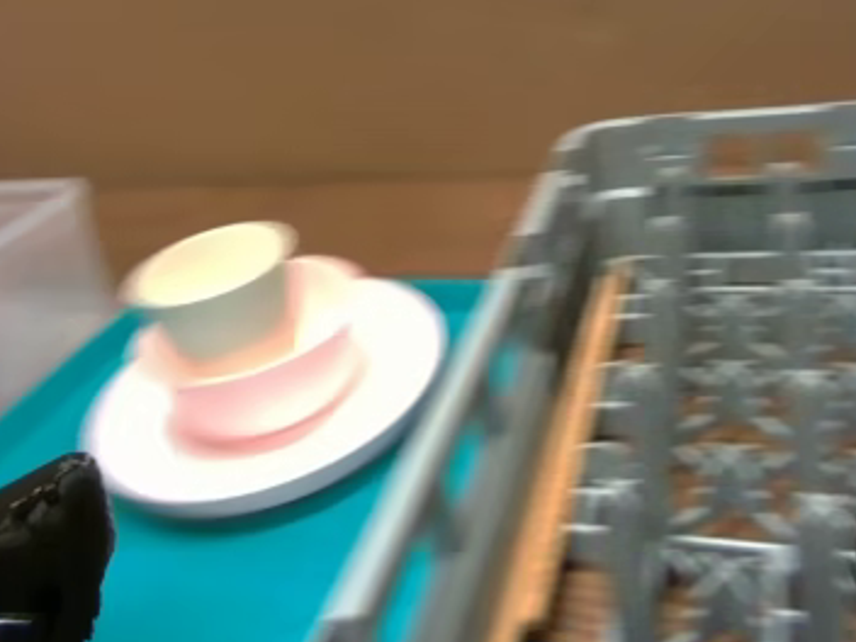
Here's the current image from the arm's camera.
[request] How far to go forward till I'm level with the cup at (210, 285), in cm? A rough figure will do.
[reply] 26
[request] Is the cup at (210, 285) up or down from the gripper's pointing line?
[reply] down
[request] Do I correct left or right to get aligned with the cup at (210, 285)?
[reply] left
